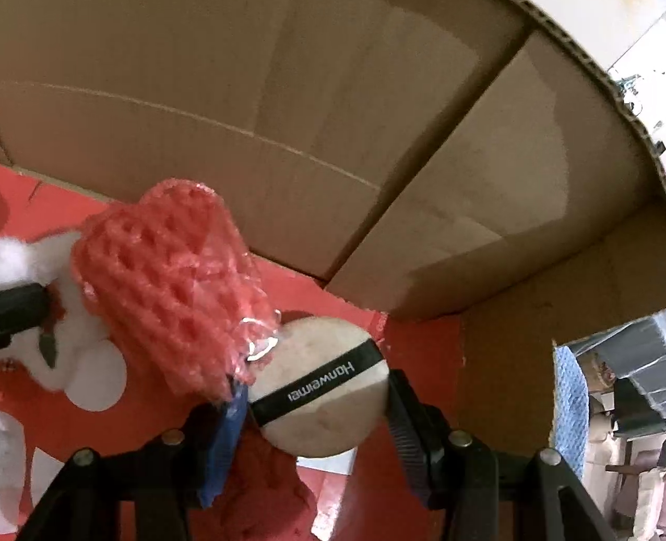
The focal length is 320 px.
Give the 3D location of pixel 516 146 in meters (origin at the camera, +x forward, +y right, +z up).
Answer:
(0.069, 0.048, 0.033)

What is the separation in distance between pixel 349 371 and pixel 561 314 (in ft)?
0.266

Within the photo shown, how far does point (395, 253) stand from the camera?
0.388 feet

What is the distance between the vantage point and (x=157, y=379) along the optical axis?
0.110 metres

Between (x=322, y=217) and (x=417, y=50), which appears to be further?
(x=322, y=217)

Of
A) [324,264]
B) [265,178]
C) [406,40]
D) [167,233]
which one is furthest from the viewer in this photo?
[324,264]

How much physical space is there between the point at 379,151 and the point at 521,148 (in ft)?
0.128

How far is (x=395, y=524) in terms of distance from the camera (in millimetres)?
104

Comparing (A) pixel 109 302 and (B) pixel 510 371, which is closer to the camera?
(A) pixel 109 302

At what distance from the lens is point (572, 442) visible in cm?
18.5

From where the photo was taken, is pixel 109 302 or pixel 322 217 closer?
pixel 109 302

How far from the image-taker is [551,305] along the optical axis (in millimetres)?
99

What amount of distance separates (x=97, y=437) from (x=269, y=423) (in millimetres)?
74

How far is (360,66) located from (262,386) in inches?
4.14

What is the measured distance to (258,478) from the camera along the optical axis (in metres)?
0.089

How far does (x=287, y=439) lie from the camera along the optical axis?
0.317 ft

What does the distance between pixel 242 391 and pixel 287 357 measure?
1.00 inches

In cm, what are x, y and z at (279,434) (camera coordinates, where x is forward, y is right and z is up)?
(9.8, -1.8, -5.6)

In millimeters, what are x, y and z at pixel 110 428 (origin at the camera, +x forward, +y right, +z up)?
(93, -88, -61)

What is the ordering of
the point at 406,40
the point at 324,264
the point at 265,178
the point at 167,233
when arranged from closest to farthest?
the point at 406,40 → the point at 167,233 → the point at 265,178 → the point at 324,264

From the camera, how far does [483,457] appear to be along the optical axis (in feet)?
0.201

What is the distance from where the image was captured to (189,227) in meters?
0.087

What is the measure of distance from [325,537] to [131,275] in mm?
130
